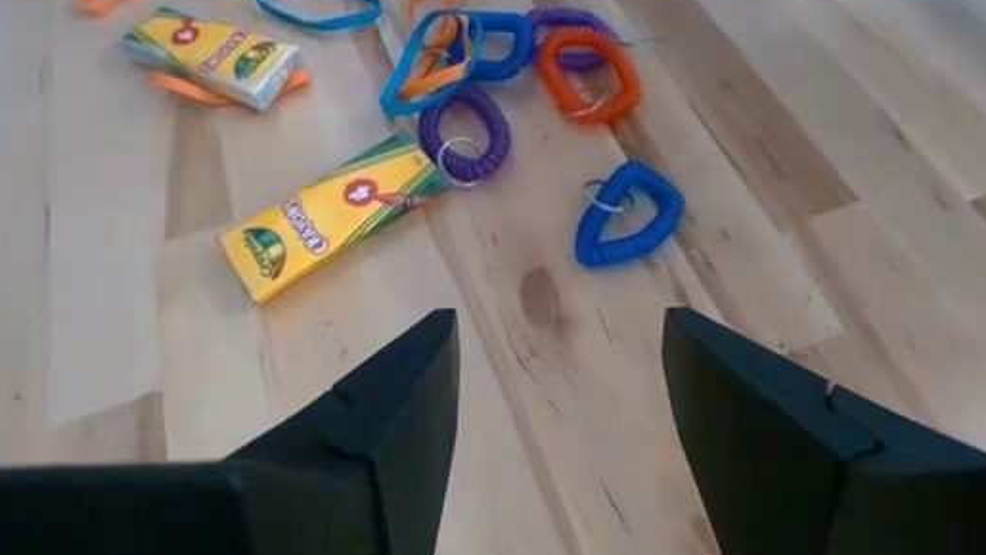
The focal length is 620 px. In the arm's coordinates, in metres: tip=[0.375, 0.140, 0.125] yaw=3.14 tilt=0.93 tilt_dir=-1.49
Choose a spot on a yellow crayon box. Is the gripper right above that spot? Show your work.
Yellow crayon box: pixel (282, 244)
Where the gripper would land: (584, 473)
Error right in the image ≈ -0.123 m
Error up in the image ≈ 0.091 m
Image right, in the arm's axes = (cos(yaw), sin(yaw)) = (cos(3.14), sin(3.14)) = (-1.000, 0.002)
Image up, in the arm's axes = (-sin(yaw), cos(yaw)) = (-0.002, -1.000)
Move = error right × image right + error up × image up = -0.123 × (-1.000, 0.002) + 0.091 × (-0.002, -1.000) = (0.123, -0.091) m
New position = tip + move = (0.375, 0.140) + (0.123, -0.091) = (0.498, 0.049) m
Length of the move = √(0.123² + (-0.091)²) = 0.153 m
Lined up (within 0.02 m)? 0.153 ≥ 0.02, so no
